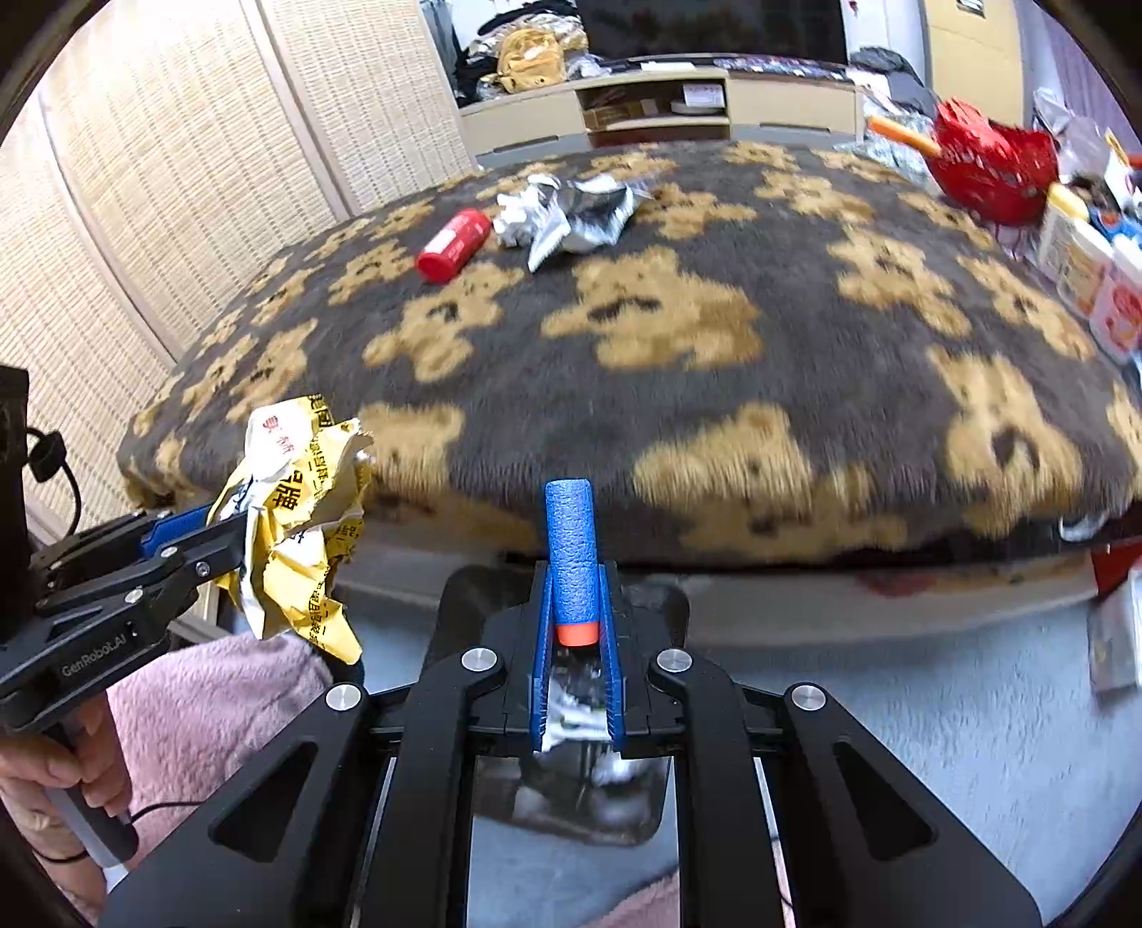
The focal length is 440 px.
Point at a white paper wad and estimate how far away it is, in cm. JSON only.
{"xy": [299, 481], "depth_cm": 13.1}
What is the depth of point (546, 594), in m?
0.106
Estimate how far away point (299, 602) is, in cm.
11.7
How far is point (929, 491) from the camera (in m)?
0.143
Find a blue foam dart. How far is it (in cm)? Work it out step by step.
Location: (572, 568)
Edges: (568, 479), (578, 645)
Apparent size = sqrt((578 - 568)^2 + (645 - 479)^2) = 166 px
True size ≈ 4.4 cm
Depth = focal length * true size / apparent size = 440 * 4.4 / 166 = 11.7 cm
